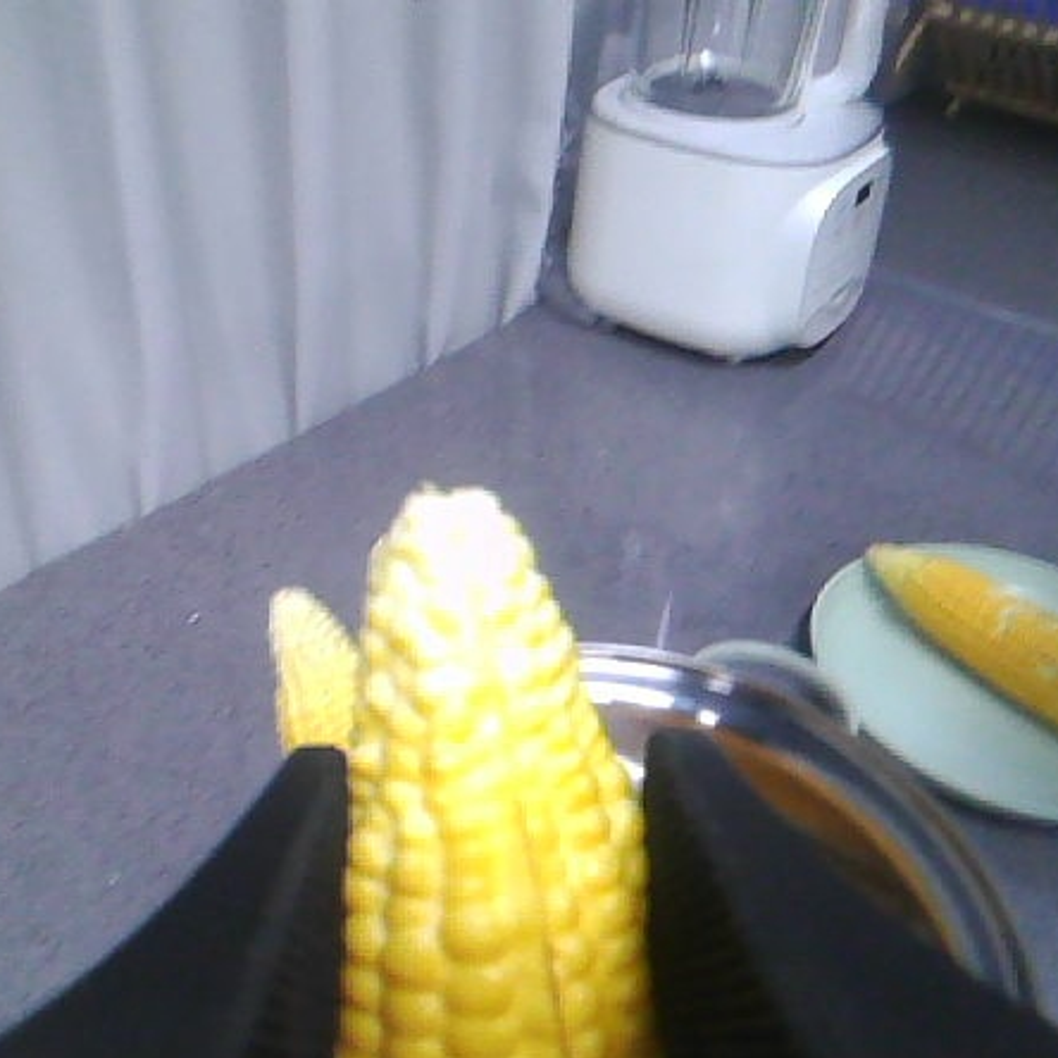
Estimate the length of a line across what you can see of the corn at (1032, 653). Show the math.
Actual size ≈ 4.8 cm
Endpoints: (1008, 695), (1056, 615)
Size in the image = √((1056 - 1008)² + (695 - 615)²) = 93 px
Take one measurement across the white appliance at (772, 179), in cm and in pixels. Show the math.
Actual size ≈ 22.4 cm
Endpoints: (580, 179), (887, 179)
Size in the image = 887 - 580 = 307 px
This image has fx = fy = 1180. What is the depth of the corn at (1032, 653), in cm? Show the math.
Depth = focal length × actual size / size in the image = 1180 × 4.8 / 93 = 60.9 cm
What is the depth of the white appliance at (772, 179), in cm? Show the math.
Depth = focal length × actual size / size in the image = 1180 × 22.4 / 307 = 86.1 cm
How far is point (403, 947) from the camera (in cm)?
8.0
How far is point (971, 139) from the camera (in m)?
1.361
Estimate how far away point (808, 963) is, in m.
0.073
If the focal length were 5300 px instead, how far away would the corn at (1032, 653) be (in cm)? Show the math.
Depth = focal length × actual size / size in the image = 5300 × 4.8 / 93 = 273.5 cm
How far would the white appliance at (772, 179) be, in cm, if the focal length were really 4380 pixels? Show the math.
Depth = focal length × actual size / size in the image = 4380 × 22.4 / 307 = 319.6 cm
